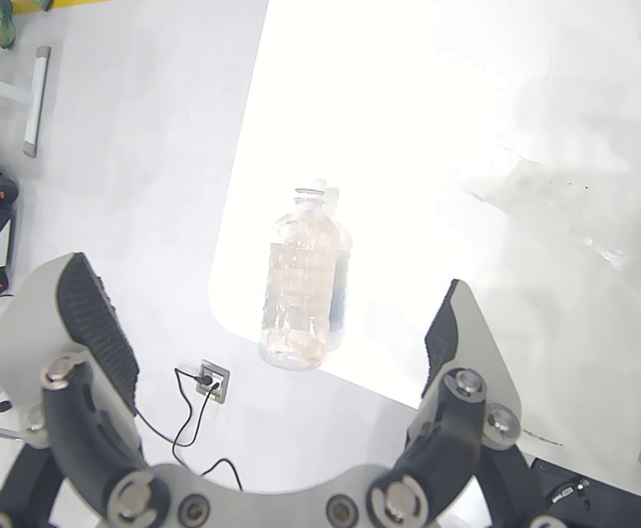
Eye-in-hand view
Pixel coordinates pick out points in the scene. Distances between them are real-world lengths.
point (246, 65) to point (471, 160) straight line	98.2 cm
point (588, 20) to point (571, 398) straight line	31.0 cm
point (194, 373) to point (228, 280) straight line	88.6 cm
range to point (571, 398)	30.6 cm
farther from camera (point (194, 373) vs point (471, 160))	Point (194, 373)
